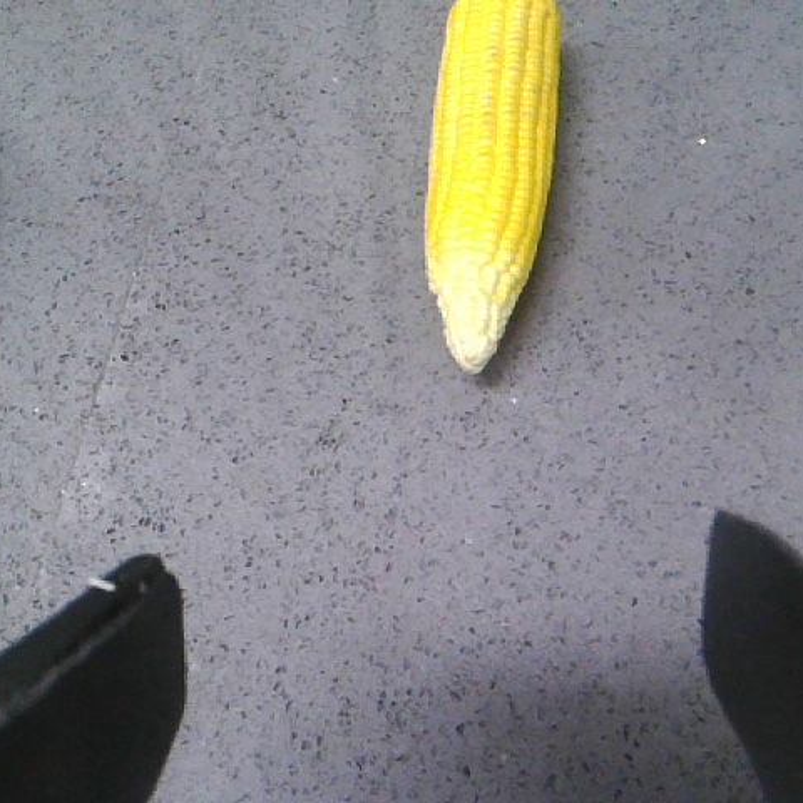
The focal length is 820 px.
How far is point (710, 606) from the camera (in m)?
0.118
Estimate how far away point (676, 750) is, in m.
0.233
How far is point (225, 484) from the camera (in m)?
0.277
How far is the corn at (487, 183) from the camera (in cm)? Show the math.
Actual span ≈ 4.5 cm
Edges: (428, 179), (548, 189)
Span in the image = √((548 - 428)² + (189 - 179)²) = 120 px
Distance from the camera = focal length × actual span / span in the image = 820 × 4.5 / 120 = 30.8 cm
